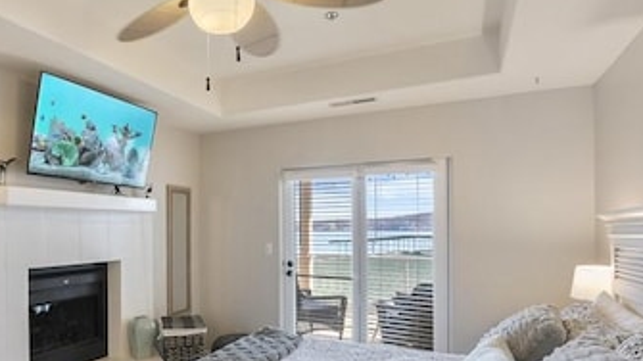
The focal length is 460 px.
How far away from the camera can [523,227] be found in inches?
156

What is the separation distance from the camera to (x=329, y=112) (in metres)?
4.23

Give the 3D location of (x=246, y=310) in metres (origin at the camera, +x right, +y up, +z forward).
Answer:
(-0.77, -1.31, 4.49)

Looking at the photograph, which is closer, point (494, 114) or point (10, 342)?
point (10, 342)

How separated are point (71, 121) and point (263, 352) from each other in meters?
1.95

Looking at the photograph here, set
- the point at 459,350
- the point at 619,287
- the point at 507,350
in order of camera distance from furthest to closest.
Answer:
the point at 459,350
the point at 619,287
the point at 507,350

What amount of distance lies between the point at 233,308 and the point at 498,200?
8.22 feet

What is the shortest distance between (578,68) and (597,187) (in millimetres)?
853

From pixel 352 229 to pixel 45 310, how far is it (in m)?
2.70

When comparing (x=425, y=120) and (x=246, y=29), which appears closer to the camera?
(x=246, y=29)

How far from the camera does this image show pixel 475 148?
4.11 meters

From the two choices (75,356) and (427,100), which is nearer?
(75,356)

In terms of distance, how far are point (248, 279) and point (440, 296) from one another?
172cm

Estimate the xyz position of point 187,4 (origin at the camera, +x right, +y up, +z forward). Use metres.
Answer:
(-0.55, 0.70, 1.87)

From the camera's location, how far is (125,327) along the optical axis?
11.4 feet

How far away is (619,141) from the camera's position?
10.8 feet

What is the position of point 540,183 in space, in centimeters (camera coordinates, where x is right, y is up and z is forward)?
(152, -6, 395)

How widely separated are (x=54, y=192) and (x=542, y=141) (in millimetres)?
3507

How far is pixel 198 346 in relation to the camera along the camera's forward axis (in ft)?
12.3

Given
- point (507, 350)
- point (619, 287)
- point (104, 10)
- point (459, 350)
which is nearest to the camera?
point (507, 350)

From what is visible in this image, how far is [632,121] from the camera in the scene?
9.99ft

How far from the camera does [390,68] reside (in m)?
3.71

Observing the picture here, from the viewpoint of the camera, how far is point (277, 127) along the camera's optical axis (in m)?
4.57
